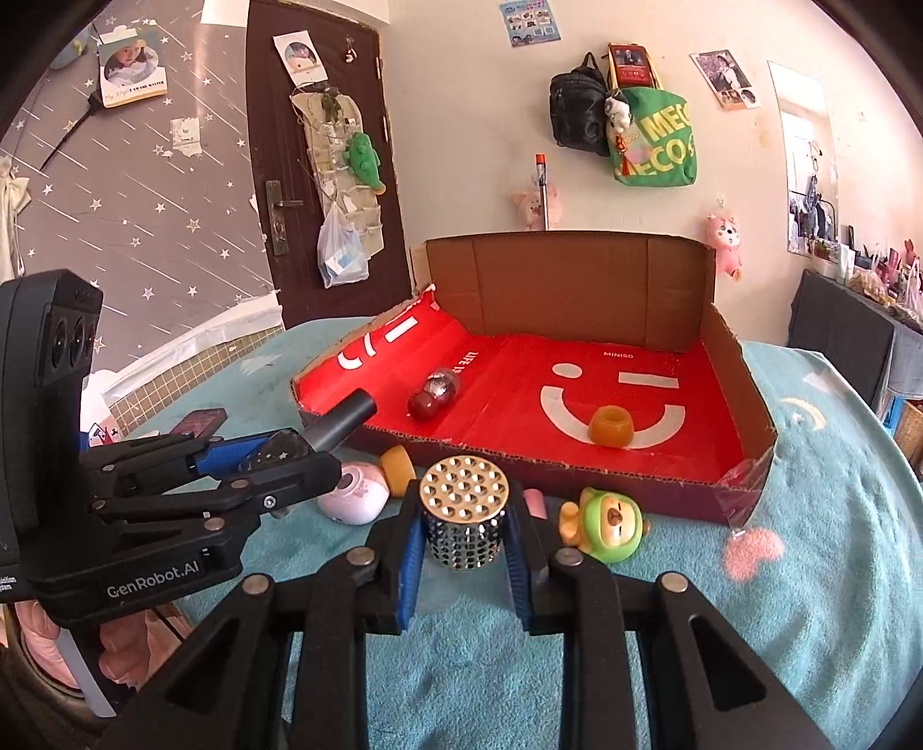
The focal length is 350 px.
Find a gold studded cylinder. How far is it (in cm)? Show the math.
Pixel: (462, 490)
Opposite edges: (423, 512), (505, 512)
Size in pixels = 505 - 423 = 82 px
Actual size ≈ 2.2 cm
Depth = focal length * actual size / size in pixels = 350 * 2.2 / 82 = 9.4 cm
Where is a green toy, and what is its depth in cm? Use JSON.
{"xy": [363, 160], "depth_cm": 107.9}
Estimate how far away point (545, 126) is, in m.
1.066
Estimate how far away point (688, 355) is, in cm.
35.0
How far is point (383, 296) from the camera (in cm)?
151.0
